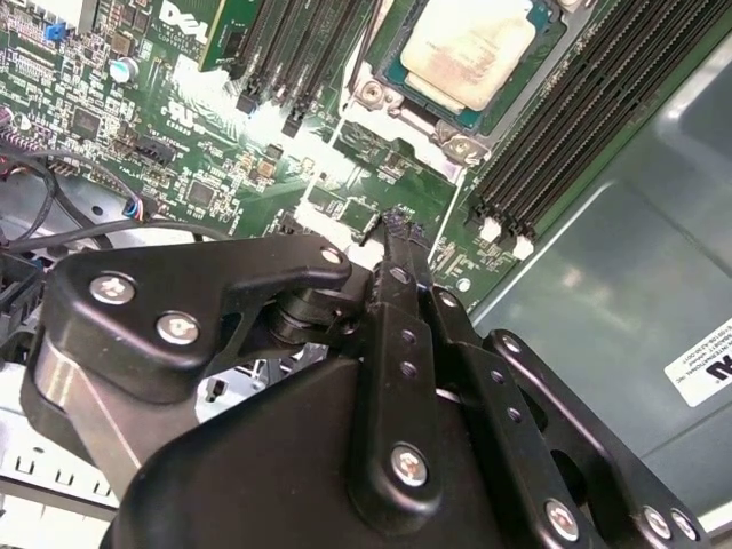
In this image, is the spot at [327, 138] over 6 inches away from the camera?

Yes.

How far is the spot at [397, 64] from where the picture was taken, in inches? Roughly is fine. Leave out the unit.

7

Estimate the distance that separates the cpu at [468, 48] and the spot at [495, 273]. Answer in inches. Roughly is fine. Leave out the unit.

5

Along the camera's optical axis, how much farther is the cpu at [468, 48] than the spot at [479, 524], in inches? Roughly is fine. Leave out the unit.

4

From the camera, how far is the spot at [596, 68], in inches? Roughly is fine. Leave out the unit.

7

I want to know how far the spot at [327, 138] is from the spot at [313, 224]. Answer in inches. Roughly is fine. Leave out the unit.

2

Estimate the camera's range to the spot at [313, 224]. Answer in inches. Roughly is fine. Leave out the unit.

9

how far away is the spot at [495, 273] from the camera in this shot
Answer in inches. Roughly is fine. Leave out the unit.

10

